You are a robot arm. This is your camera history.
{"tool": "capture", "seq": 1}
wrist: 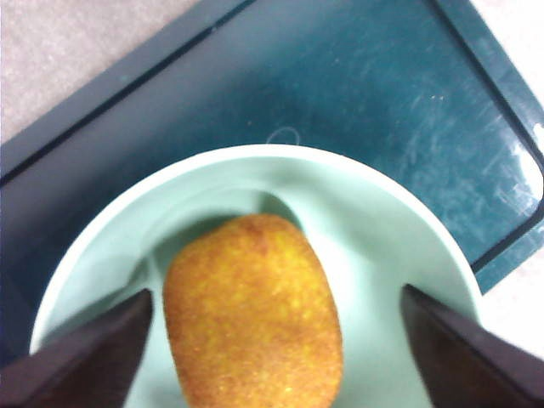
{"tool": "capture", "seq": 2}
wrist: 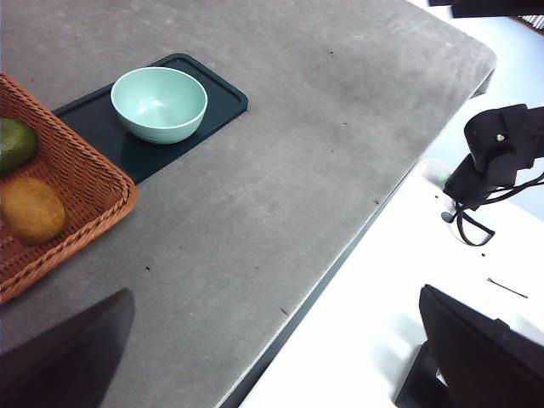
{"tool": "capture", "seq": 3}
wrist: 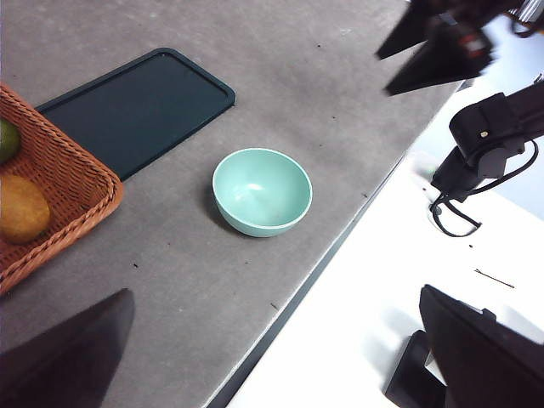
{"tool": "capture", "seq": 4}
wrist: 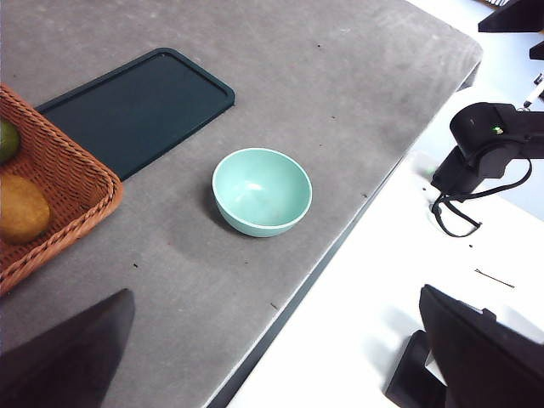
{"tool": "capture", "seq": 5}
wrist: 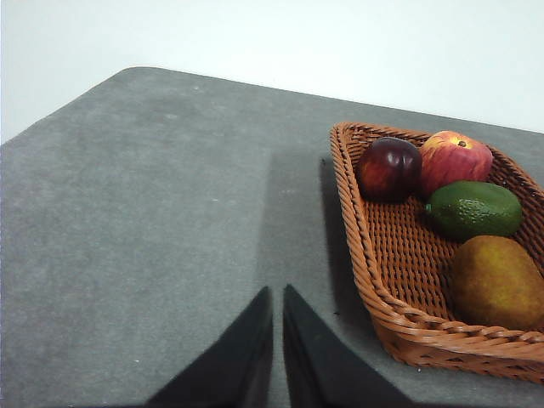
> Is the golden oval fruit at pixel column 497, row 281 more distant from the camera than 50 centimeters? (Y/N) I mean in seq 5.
N.
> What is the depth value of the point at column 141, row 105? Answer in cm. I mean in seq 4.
56 centimeters.
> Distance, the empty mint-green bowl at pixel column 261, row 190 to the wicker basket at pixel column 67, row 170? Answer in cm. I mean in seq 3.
23 centimeters.
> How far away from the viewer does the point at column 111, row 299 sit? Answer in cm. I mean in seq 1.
12 centimeters.
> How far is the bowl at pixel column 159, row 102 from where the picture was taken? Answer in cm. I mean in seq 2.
56 centimeters.
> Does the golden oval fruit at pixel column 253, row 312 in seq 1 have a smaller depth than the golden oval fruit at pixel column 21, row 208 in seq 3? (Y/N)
Y.
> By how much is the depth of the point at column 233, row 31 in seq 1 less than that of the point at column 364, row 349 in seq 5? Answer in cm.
9 centimeters.
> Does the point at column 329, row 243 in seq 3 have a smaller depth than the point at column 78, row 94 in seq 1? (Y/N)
N.
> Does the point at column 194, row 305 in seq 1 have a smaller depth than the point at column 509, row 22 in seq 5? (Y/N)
Y.
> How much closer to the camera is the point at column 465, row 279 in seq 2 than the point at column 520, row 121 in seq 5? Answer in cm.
23 centimeters.
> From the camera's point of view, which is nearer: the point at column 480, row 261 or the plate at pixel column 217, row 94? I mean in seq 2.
The point at column 480, row 261.
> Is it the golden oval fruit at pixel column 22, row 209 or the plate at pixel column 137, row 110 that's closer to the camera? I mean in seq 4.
The golden oval fruit.
